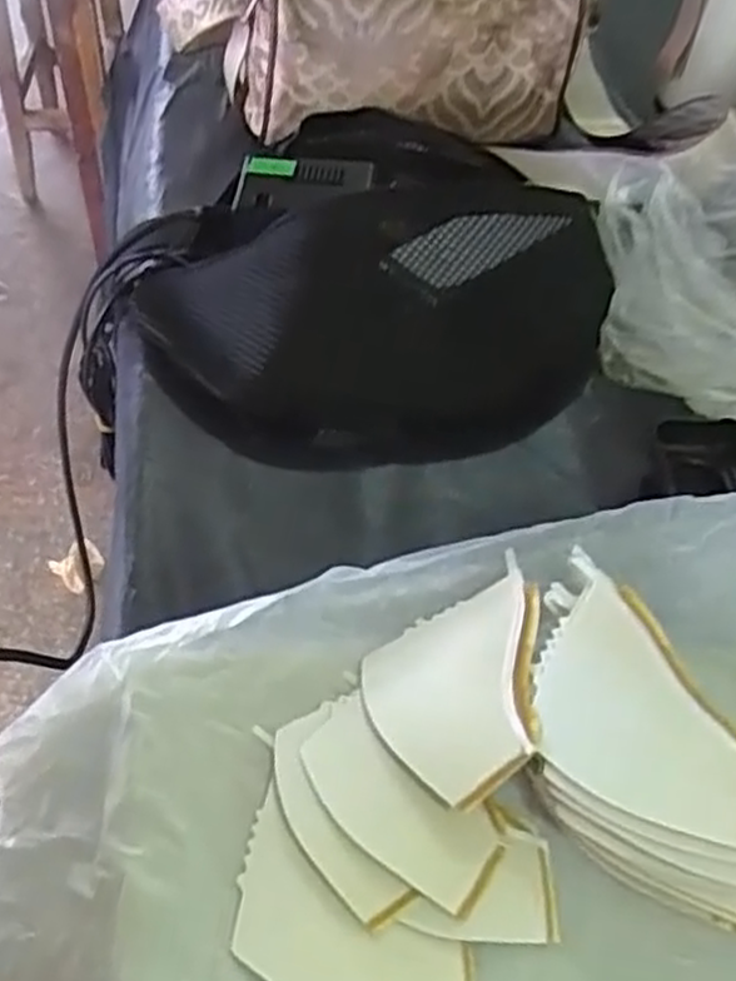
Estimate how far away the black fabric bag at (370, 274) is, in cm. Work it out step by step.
Edge pixels: (131, 292), (612, 289)
Real span ≈ 26.4 cm
Span in the image = √((612 - 131)² + (292 - 289)²) = 481 px
Focal length ≈ 920 px
Depth = focal length · real span / span in the image = 920 · 26.4 / 481 = 50.5 cm
